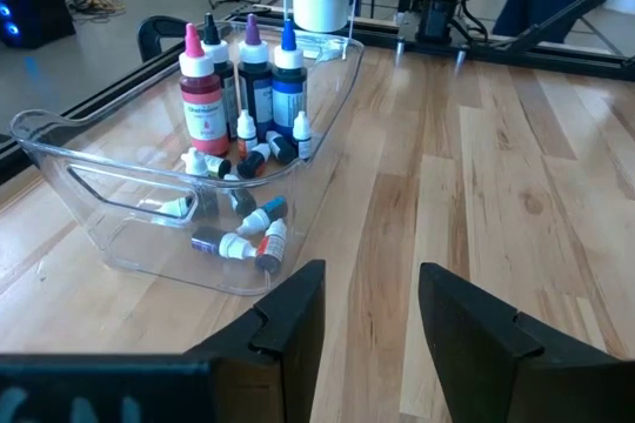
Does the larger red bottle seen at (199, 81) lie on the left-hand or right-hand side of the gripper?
left
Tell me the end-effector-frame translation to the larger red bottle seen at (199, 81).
13.8 cm left, 5.2 cm up, 25.4 cm forward
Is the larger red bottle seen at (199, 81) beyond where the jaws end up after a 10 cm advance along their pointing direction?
yes
